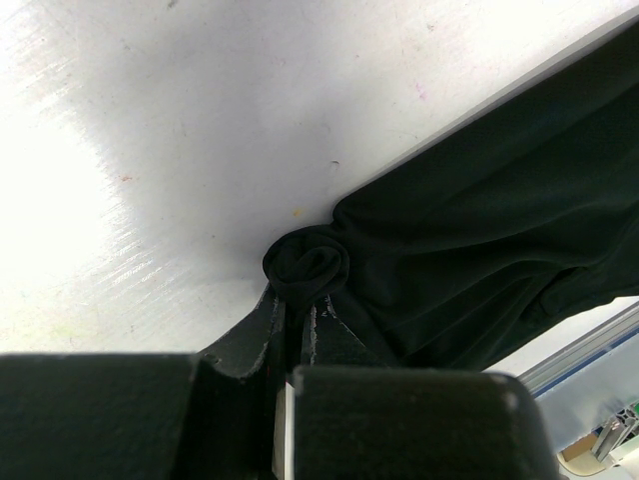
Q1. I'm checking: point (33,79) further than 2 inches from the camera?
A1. yes

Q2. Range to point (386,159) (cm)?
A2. Roughly 14.1 centimetres from the viewpoint.

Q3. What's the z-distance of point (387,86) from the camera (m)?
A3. Close to 0.122 metres.

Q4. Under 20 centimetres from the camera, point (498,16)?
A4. yes

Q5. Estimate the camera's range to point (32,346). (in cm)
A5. I'd say 13.3 centimetres.

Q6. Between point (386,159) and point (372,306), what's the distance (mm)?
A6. ~66 millimetres

